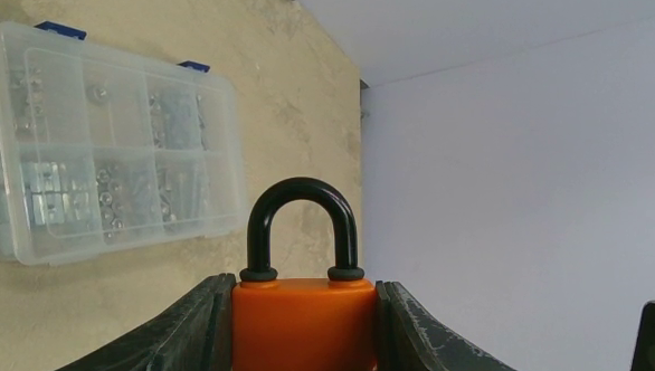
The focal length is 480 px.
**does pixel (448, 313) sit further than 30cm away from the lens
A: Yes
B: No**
A

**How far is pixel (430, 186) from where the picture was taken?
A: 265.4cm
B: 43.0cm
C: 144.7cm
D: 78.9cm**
D

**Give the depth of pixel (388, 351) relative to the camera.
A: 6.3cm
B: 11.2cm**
B

